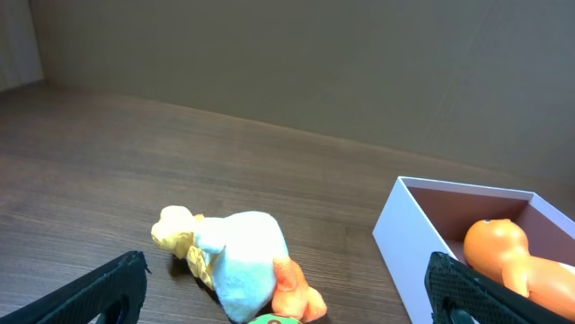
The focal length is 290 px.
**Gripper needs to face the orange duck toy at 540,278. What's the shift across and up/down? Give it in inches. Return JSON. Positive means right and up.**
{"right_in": 9.7, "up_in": -6.0}

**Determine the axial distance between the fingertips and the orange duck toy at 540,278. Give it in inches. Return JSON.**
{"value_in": 5.3}

